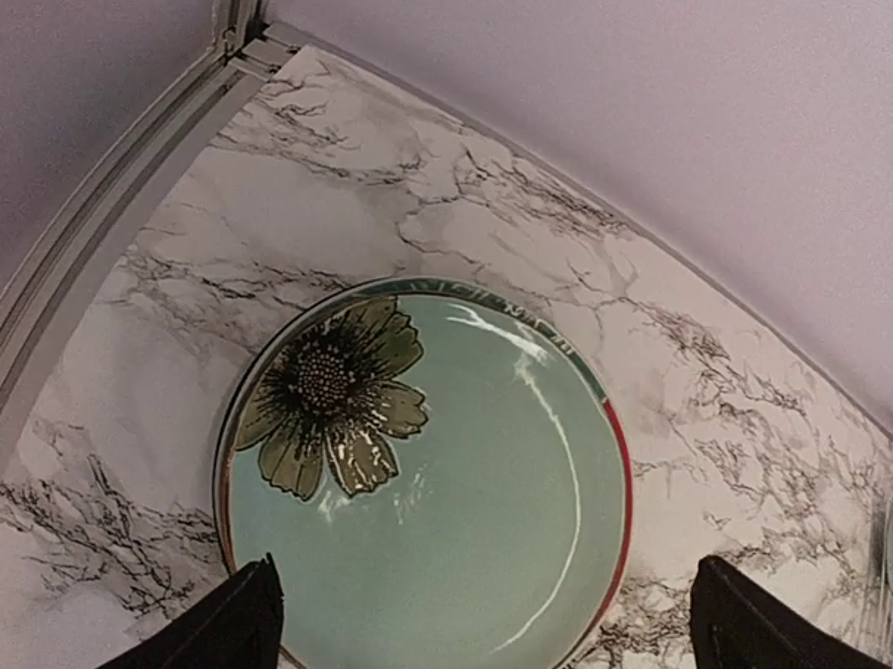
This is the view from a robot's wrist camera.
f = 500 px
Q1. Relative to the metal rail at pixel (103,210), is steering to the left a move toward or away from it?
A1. toward

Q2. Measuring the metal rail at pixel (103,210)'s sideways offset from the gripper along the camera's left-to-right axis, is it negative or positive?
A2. negative

